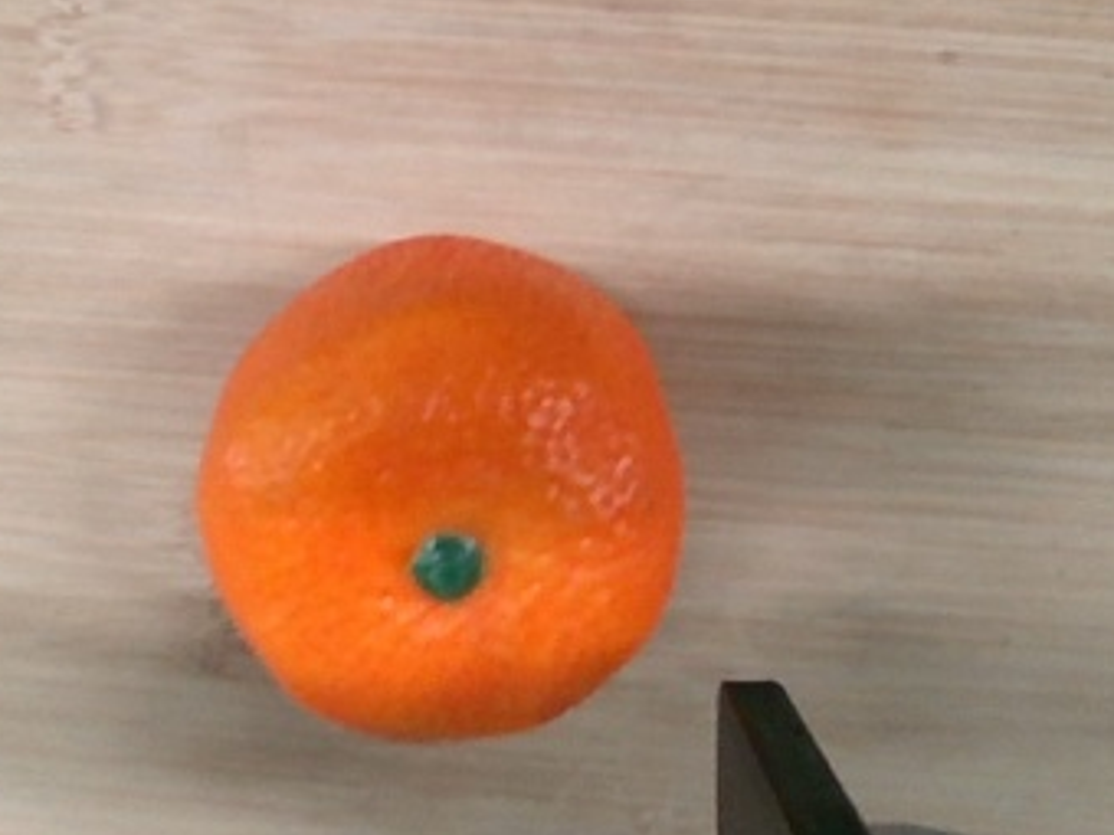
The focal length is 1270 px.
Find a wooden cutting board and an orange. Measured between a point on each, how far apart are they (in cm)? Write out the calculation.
Wooden cutting board: pixel (1046, 289), depth ≈ 19.7 cm
Orange: pixel (440, 486), depth ≈ 15.3 cm
Offset across the image ≈ 9.8 cm
Depth offset = 19.7 - 15.3 = 4.4 cm
Total distance = √(offset across the image² + depth offset²) = √(9.8² + 4.4²) = 10.7 cm
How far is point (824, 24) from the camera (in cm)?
19.1
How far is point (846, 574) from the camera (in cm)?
21.0
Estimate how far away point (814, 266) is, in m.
0.199
